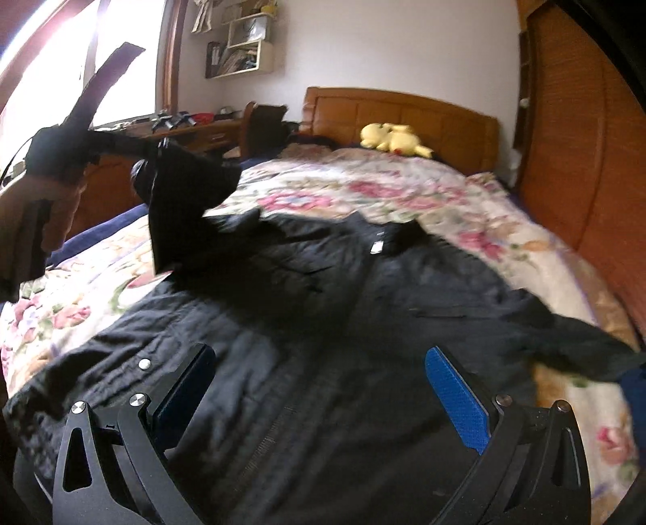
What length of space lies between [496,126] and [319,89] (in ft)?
4.246

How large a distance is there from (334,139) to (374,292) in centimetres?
152.3

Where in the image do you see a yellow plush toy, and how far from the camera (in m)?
(394, 139), 1.284 m

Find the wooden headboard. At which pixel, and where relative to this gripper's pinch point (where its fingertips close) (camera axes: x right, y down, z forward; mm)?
(404, 108), offset (564, -1134, 1190)

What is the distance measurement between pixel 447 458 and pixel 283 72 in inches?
85.87

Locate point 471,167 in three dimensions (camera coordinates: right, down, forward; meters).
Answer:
(1.031, -0.718, 1.339)

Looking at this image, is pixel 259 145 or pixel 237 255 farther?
pixel 259 145

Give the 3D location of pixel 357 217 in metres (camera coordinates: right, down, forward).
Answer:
(0.080, -0.118, 0.512)

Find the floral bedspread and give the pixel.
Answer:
(363, 189)

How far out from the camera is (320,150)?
53.14 inches

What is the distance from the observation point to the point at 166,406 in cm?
6.4

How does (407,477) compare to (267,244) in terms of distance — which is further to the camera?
(267,244)

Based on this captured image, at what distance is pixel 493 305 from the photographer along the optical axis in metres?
0.291

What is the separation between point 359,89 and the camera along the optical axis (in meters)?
1.347

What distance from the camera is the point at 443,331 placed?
25.9 centimetres

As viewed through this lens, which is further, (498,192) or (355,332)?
(498,192)

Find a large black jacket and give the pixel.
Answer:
(323, 307)

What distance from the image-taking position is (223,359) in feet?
0.713

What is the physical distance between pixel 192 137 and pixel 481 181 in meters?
1.739

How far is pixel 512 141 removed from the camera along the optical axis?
1.189 m

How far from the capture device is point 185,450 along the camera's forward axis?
13.7 cm
